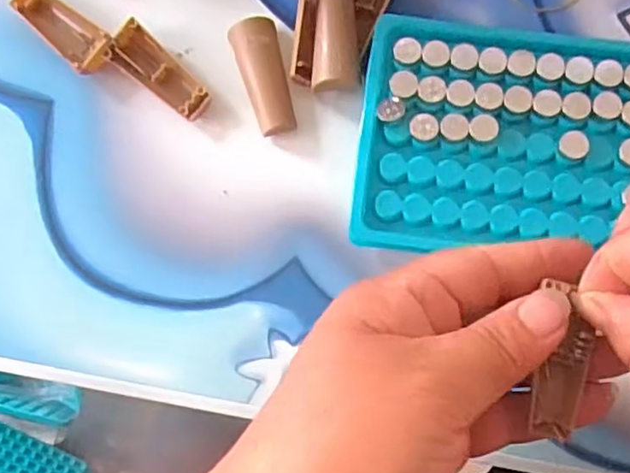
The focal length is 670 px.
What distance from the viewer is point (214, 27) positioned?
0.301 metres

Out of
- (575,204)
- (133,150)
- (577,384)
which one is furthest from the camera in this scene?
(133,150)

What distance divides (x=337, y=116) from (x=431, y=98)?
0.141ft

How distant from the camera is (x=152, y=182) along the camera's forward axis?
0.958 ft

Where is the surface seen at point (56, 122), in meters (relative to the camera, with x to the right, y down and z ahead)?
(-0.116, -0.051, 0.298)

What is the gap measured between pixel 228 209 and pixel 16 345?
0.350 ft

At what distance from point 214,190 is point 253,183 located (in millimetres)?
17

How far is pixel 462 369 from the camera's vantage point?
186mm

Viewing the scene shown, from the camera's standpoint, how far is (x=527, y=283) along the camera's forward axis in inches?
8.74

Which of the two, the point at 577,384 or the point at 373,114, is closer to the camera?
the point at 577,384

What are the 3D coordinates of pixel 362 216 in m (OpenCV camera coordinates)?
(0.019, -0.008, 0.267)

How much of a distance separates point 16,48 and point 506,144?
0.220 meters

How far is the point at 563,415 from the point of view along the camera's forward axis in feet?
0.708

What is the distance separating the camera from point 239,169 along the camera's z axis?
0.290 meters

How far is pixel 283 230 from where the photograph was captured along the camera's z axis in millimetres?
284

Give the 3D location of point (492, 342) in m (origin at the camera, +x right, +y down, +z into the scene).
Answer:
(0.052, 0.031, 0.195)

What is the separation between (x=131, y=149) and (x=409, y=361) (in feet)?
0.564

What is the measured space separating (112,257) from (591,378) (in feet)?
0.635

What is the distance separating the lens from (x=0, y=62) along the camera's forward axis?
300mm

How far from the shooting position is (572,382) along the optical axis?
217mm

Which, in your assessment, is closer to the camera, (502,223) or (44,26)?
(502,223)

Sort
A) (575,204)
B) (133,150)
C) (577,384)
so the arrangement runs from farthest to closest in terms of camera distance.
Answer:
1. (133,150)
2. (575,204)
3. (577,384)
